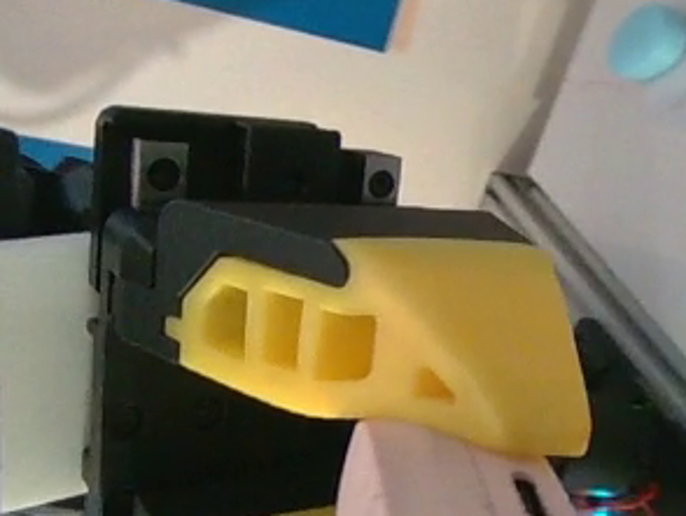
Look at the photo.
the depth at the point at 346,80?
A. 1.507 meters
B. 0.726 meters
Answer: B
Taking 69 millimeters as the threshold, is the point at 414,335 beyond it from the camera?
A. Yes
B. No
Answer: A
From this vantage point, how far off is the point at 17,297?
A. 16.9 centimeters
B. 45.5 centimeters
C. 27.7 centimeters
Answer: A
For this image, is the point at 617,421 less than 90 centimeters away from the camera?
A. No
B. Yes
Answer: B
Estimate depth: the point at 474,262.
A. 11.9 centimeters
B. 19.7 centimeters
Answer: A
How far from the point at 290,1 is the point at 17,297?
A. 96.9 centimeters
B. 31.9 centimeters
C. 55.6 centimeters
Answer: C
